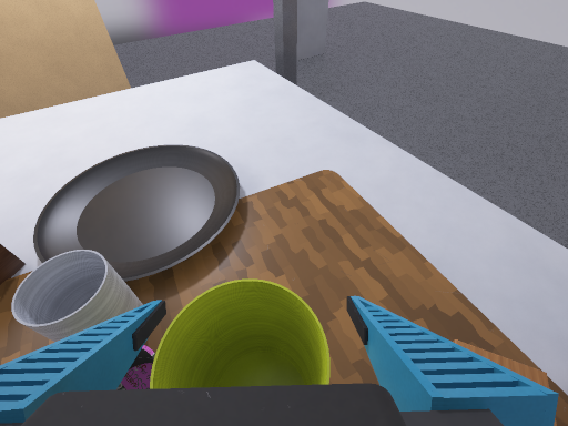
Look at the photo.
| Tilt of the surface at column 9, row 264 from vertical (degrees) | 0 |
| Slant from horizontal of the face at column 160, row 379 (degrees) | 89 |
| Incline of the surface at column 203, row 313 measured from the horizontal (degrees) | 89 |
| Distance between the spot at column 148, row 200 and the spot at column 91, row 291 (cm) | 14 |
